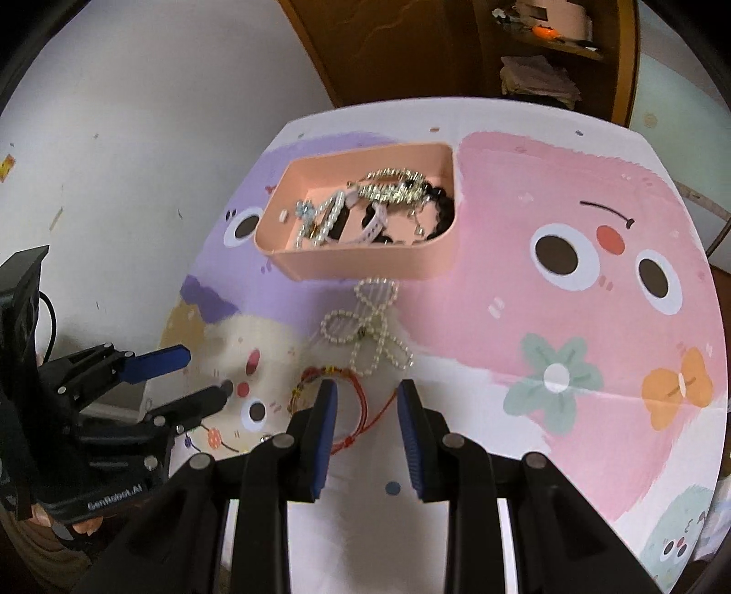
Of the spot at pixel (423, 552) and the spot at pixel (255, 135), the camera is closer to the spot at pixel (423, 552).
The spot at pixel (429, 178) sits 255 mm from the camera.
The camera's distance to the spot at pixel (331, 499) is greater than its distance to the spot at pixel (268, 474) by 107 mm.
Relative to the spot at pixel (591, 420), the spot at pixel (147, 389) is further back by 139 mm.
The direct distance between the spot at pixel (331, 499) and the spot at pixel (591, 420) works out to 192 mm.
